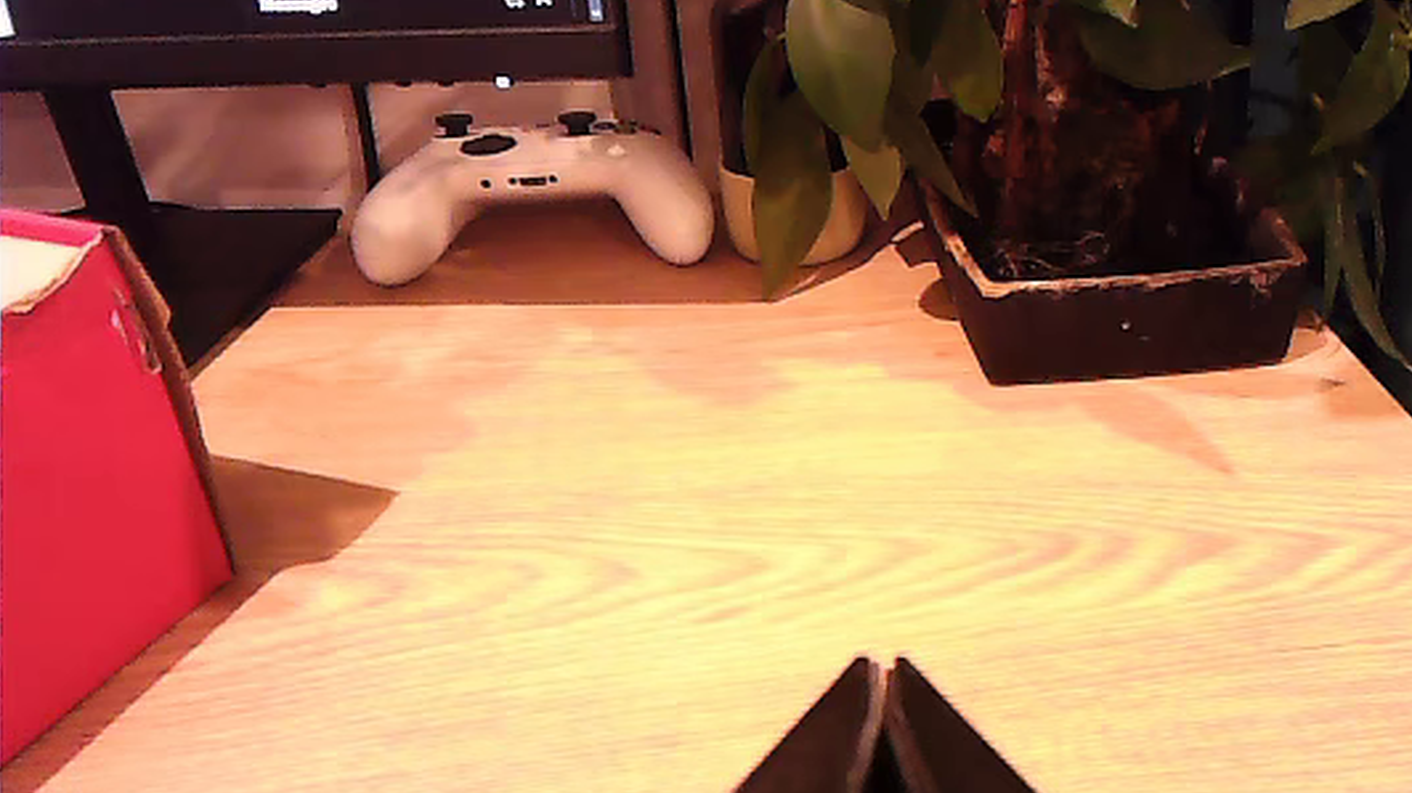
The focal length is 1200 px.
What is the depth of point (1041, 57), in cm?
46.4
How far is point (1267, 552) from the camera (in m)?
0.361
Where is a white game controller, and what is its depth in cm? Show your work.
Pixel: (418, 208)
Edges: (361, 204), (700, 179)
Size in pixels = √((700 − 361)² + (204 − 179)²) = 340 px
True size ≈ 14.9 cm
Depth = focal length × true size / size in pixels = 1200 × 14.9 / 340 = 52.6 cm
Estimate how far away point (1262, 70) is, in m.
0.583
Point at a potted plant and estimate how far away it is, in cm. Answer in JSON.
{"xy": [1086, 152], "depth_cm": 48.8}
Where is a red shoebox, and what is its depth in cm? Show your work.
Pixel: (112, 552)
Edges: (115, 232), (115, 669)
Size in pixels = 669 − 232 = 437 px
True size ≈ 11.8 cm
Depth = focal length × true size / size in pixels = 1200 × 11.8 / 437 = 32.4 cm
